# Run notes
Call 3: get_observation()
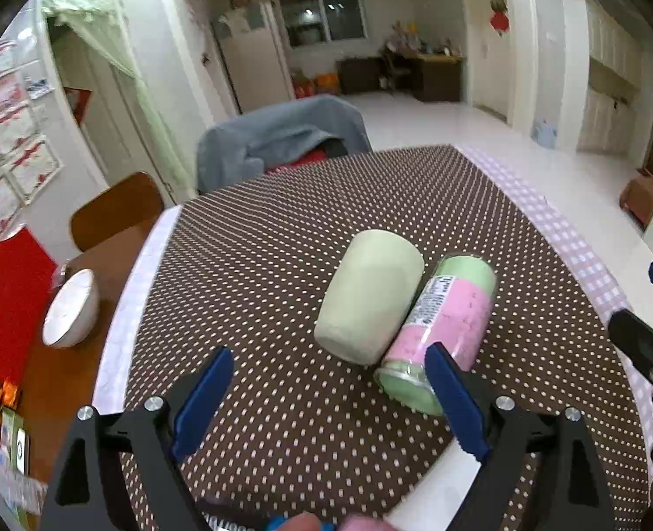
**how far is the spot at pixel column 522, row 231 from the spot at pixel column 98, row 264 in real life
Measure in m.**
0.81

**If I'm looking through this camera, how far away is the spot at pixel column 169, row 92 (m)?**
1.44

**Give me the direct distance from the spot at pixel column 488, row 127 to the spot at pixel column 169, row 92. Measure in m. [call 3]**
3.08

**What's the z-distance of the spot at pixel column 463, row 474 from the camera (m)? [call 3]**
0.14

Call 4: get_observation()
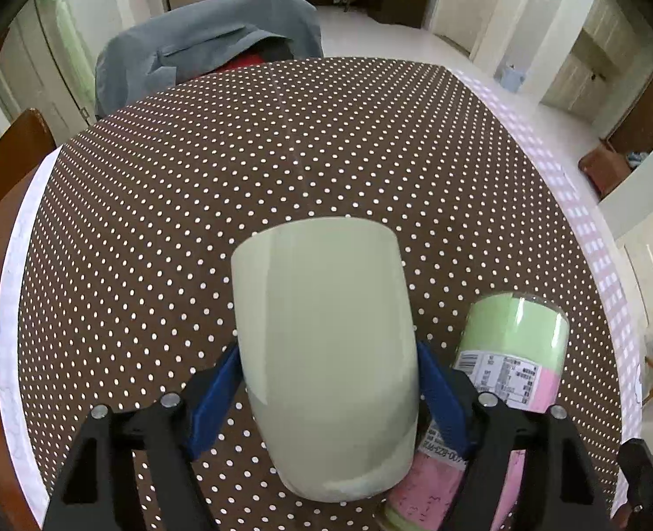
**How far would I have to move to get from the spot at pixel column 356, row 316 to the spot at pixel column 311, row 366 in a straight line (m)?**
0.02

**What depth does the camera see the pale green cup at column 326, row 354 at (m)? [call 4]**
0.08

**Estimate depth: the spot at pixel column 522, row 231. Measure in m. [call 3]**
0.30

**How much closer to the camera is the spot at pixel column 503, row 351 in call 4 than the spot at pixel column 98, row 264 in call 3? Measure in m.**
0.37

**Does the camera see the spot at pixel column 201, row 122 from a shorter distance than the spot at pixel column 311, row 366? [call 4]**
no

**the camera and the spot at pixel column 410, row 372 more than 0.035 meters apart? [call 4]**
yes

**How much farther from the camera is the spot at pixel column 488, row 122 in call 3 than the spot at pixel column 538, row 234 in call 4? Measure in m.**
2.27

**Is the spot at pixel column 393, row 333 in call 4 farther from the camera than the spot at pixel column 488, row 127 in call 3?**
no

